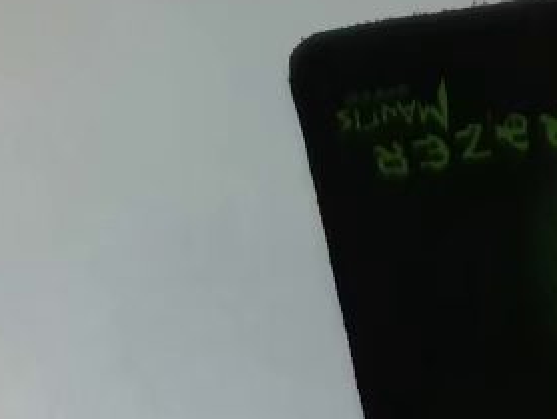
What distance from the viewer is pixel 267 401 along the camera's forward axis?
1.236 feet

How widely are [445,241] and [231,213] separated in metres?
0.073

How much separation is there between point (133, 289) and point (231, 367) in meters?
0.044

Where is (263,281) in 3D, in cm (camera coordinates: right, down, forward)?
(-0.5, 2.4, 39.9)

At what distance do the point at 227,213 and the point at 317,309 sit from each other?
0.048 meters

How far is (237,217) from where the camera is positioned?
1.355 feet

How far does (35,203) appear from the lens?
0.421m

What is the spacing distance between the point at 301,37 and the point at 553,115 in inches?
3.82

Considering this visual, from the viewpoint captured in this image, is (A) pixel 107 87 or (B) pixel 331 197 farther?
(A) pixel 107 87

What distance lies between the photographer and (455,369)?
37.7cm

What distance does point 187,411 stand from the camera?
37.6 centimetres

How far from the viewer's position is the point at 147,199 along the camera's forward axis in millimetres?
419

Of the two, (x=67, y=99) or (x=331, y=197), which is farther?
(x=67, y=99)

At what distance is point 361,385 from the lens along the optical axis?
377 mm

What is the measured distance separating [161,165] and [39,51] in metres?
0.071

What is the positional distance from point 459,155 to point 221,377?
11.5cm

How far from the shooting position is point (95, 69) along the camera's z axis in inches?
17.73

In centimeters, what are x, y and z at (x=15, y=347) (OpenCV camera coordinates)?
(-8.4, 4.4, 39.2)

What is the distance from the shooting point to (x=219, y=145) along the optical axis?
0.429 metres

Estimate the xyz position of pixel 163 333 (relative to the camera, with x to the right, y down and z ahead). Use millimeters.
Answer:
(-37, 40, 391)
